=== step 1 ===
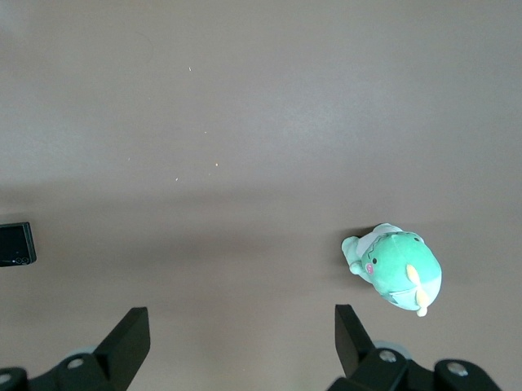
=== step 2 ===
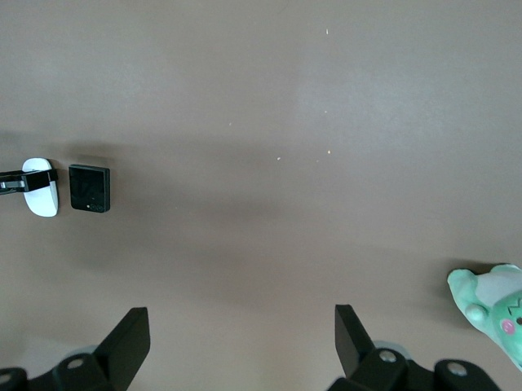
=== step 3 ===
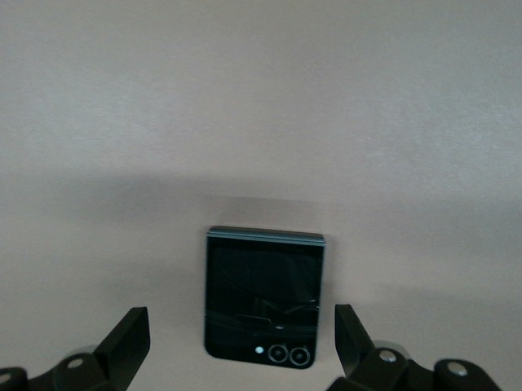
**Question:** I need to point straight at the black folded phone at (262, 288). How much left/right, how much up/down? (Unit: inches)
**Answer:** Right by 0.4 inches, then up by 0.0 inches.

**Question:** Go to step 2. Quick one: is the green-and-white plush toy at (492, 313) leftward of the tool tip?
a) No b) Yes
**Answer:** a

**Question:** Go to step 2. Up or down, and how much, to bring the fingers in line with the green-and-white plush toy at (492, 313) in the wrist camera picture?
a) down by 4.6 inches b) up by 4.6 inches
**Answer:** a

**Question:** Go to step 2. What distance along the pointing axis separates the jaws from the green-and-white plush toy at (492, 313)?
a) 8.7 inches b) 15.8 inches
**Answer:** a

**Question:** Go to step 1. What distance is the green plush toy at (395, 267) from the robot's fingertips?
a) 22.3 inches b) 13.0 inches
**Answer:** b

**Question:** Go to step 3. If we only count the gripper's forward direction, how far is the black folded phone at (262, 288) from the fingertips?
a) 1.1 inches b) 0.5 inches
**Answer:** a

